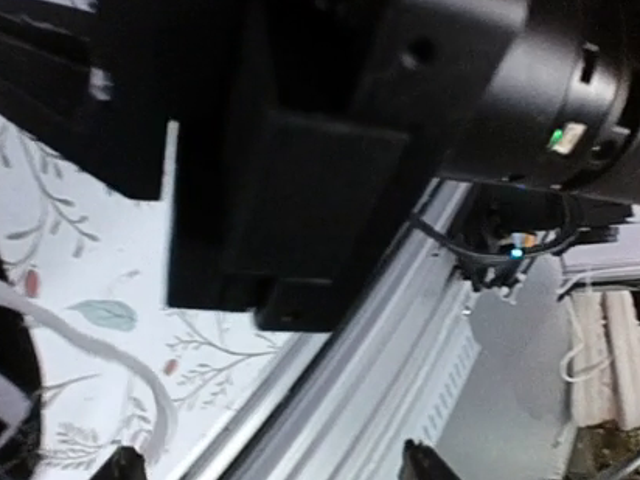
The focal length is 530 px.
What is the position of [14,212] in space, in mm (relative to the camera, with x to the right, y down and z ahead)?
(-107, -9, 164)

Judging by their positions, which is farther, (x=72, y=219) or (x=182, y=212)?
(x=72, y=219)

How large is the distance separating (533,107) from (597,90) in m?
0.01

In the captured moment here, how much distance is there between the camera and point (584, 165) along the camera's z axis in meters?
0.09

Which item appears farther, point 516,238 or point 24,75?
point 516,238

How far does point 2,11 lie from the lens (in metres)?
0.08

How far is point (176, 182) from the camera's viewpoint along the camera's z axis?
3.09 inches

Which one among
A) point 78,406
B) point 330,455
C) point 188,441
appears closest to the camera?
point 78,406

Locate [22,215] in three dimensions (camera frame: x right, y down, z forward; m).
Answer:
(-0.105, -0.008, 0.167)

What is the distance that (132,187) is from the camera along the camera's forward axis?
0.09 m

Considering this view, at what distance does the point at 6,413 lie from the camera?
0.349 ft

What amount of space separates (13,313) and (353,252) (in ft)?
0.39

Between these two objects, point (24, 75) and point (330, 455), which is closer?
point (24, 75)

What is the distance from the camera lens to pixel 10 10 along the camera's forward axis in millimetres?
83

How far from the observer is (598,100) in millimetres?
82

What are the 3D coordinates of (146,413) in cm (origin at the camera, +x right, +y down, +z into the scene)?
(-6.9, 7.2, 20.1)

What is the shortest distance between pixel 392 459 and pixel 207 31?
328 millimetres

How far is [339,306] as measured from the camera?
77 millimetres

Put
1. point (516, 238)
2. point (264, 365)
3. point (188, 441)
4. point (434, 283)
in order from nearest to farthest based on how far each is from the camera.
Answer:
point (188, 441) → point (264, 365) → point (434, 283) → point (516, 238)

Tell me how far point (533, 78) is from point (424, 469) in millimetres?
67

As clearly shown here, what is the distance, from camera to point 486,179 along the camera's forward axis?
0.10m

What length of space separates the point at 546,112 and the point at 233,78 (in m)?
0.05

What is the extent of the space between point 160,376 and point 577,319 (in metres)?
0.73
